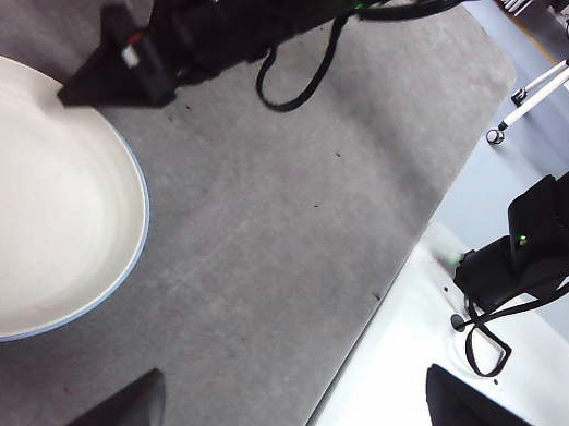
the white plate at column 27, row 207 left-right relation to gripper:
Left.
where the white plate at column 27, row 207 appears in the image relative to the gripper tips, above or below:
Above.
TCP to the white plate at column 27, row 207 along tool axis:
21.7 centimetres.
